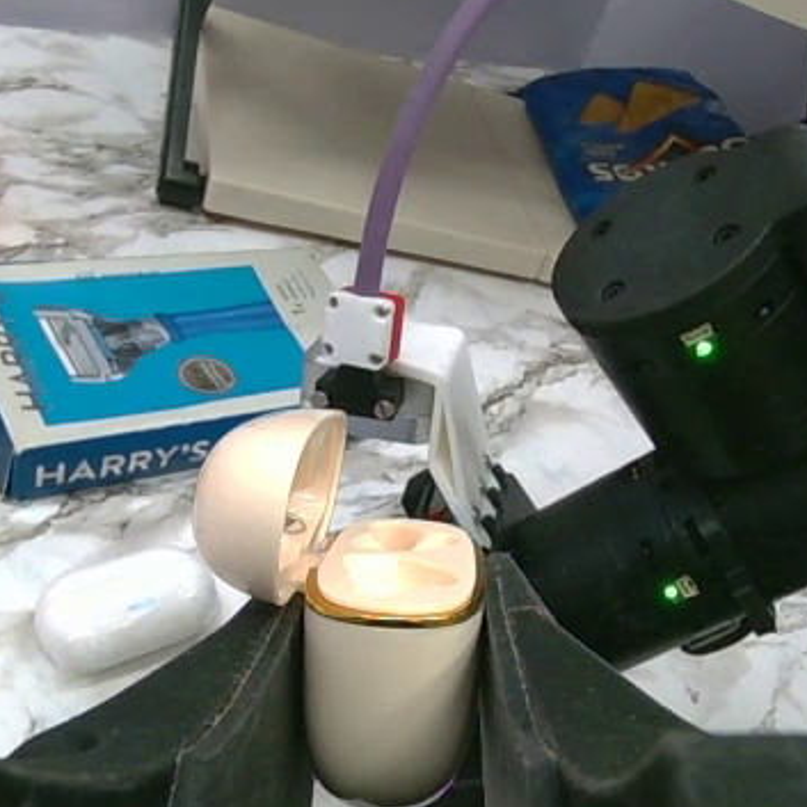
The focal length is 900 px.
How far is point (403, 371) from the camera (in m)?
0.25
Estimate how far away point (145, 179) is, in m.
0.54
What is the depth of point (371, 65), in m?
0.71
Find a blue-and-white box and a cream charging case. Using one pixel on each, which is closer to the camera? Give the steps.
Blue-and-white box: pixel (101, 371), depth ≈ 39.0 cm
Cream charging case: pixel (392, 588), depth ≈ 10.8 cm
Comparison: 10.8 < 39.0
Closer: cream charging case
